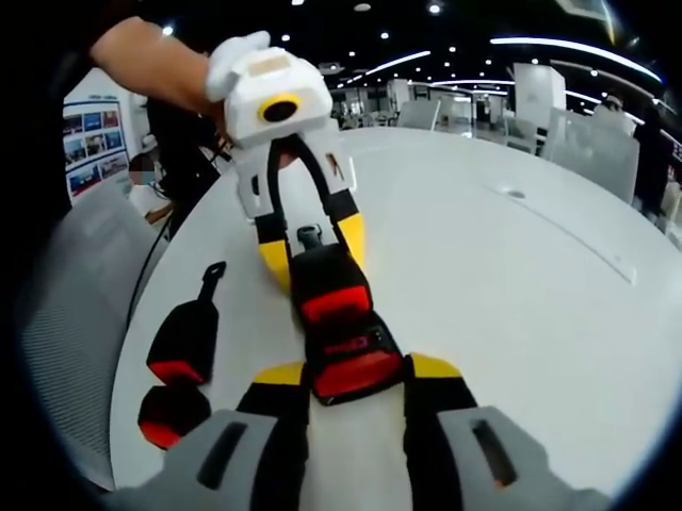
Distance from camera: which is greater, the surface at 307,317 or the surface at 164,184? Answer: surface at 164,184
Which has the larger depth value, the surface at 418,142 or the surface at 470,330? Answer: surface at 418,142
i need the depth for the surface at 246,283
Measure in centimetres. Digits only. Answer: 20.6
